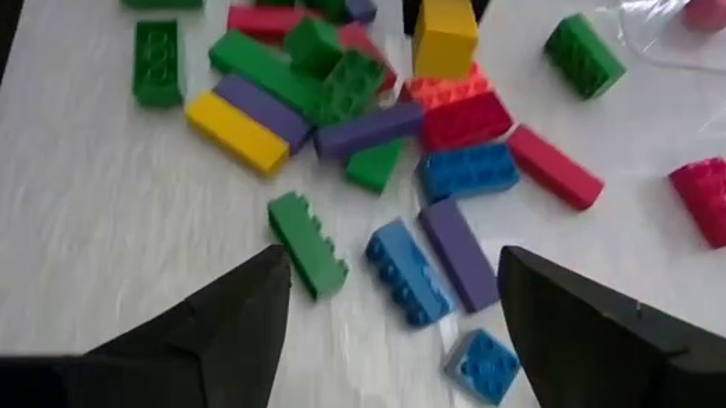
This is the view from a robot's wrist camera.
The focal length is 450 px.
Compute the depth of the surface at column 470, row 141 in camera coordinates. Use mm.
approx. 335 millimetres
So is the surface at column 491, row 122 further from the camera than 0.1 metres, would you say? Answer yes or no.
yes
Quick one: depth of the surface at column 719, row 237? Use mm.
approx. 337 millimetres
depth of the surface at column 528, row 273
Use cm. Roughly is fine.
approx. 9 centimetres
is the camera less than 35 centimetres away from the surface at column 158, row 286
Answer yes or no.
yes
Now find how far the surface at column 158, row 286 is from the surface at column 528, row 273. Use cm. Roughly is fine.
approx. 25 centimetres
